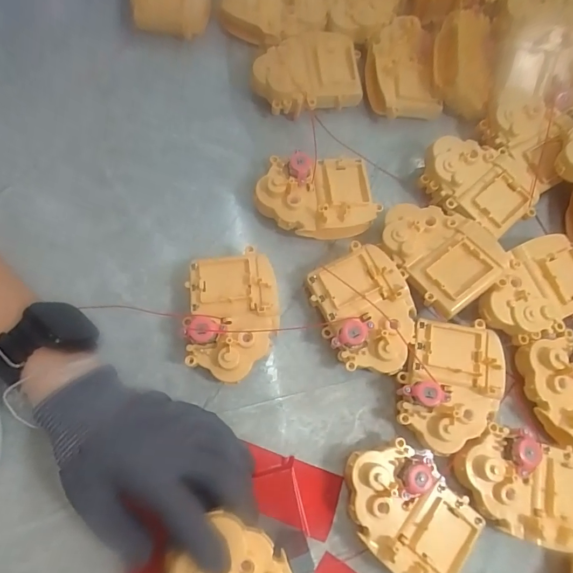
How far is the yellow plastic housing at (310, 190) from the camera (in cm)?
35.1
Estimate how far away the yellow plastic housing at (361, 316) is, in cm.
32.9
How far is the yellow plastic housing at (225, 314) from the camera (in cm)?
31.9
